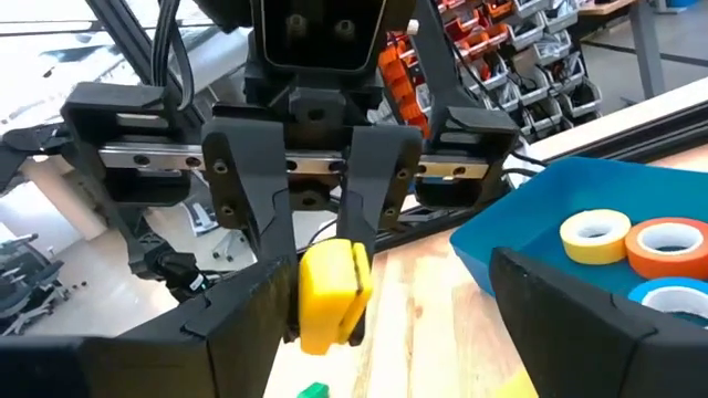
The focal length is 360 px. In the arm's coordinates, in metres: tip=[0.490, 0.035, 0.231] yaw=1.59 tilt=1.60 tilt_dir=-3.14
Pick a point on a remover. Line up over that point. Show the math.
Remover: pixel (330, 293)
Spot straight below the gripper: below the picture
Offset right in the picture: about -0.015 m
Offset up in the picture: about -0.016 m (measured in the arm's xy plane; from this camera angle, the point appears above the landing spot)
Picture right, in the arm's axes = (cos(yaw), sin(yaw)) = (cos(1.59), sin(1.59)) = (-0.019, 1.000)
Picture up, in the arm's axes = (-sin(yaw), cos(yaw)) = (-1.000, -0.019)
Move = offset right * picture right + offset up * picture up = -0.015 * (-0.019, 1.000) + (-0.016) * (-1.000, -0.019) = (0.016, -0.015) m
Goal = tip + move = (0.490, 0.035) + (0.016, -0.015) = (0.506, 0.020) m
Length of the move = sqrt(0.016^2 + (-0.015)^2) = 0.022 m
Already lined up (within 0.02 m)? 0.022 >= 0.02, so no
